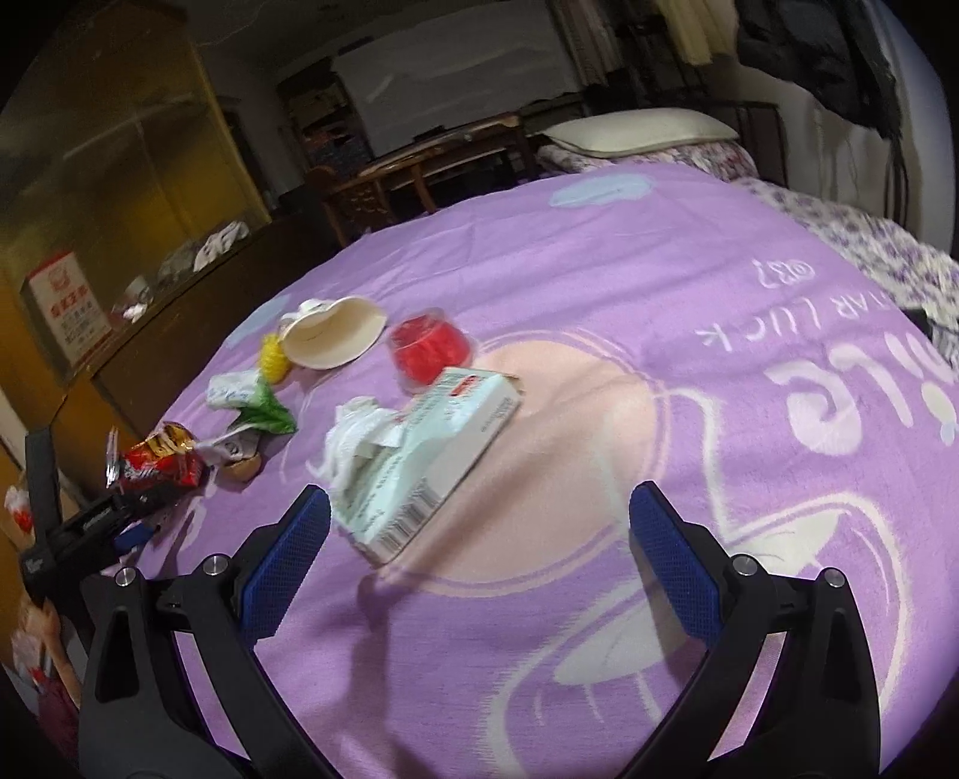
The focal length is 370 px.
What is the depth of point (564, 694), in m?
0.082
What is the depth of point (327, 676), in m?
0.103
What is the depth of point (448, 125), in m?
2.566
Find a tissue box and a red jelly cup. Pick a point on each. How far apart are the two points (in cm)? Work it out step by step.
Tissue box: at (431, 455), depth ≈ 15.4 cm
Red jelly cup: at (429, 347), depth ≈ 21.7 cm
Difference across the image ≈ 5.3 cm
Depth difference = 21.7 - 15.4 = 6.3 cm
Total distance = √(difference across the image² + depth difference²) = √(5.3² + 6.3²) = 8.2 cm
